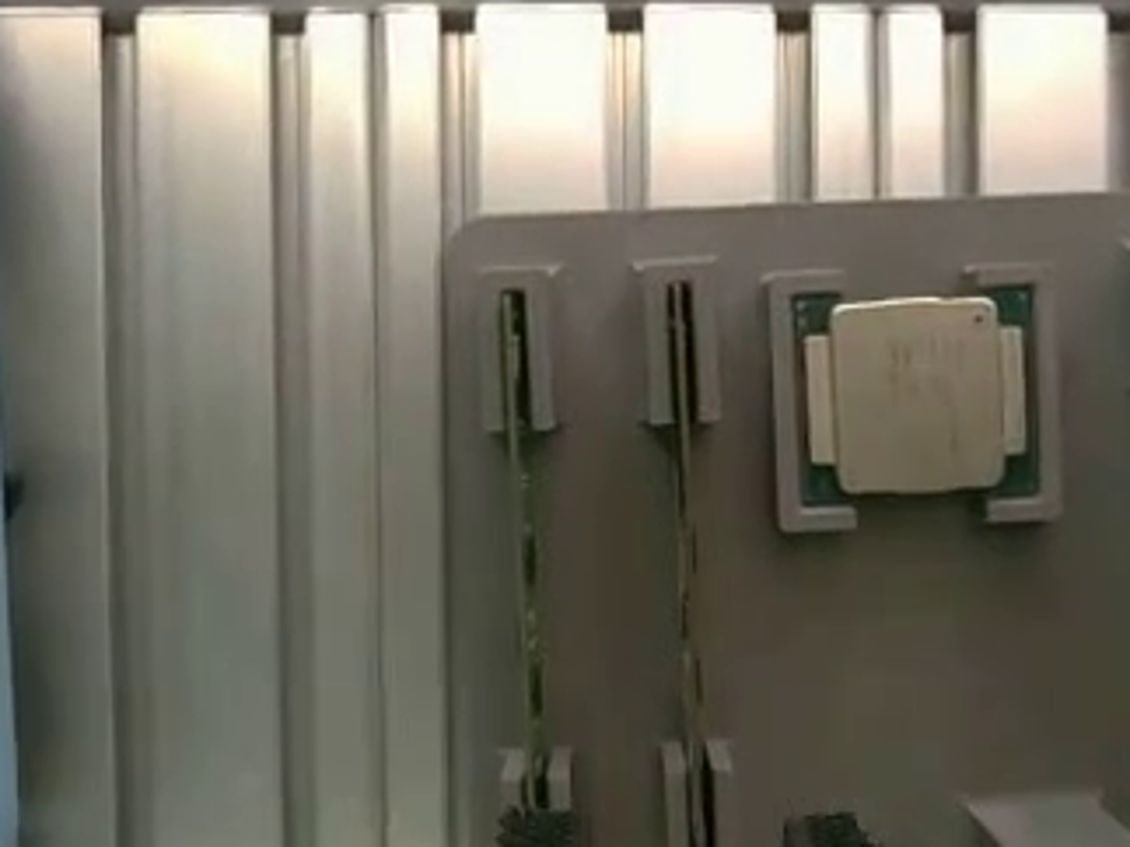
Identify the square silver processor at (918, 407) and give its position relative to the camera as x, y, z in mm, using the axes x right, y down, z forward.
(64, -3, 308)

